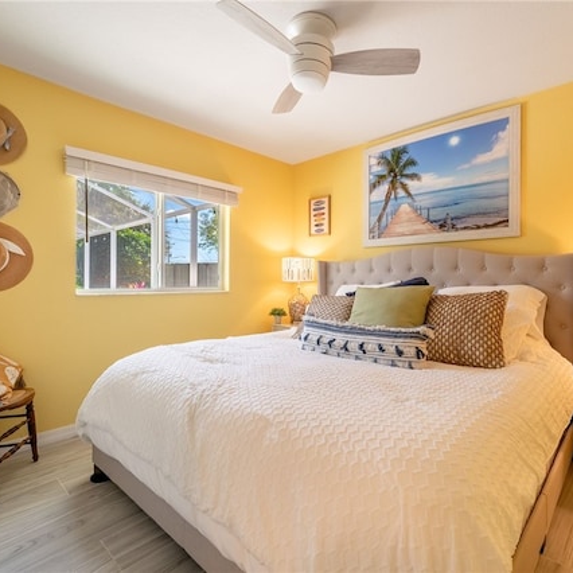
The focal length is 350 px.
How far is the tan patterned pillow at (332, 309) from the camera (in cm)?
241.6
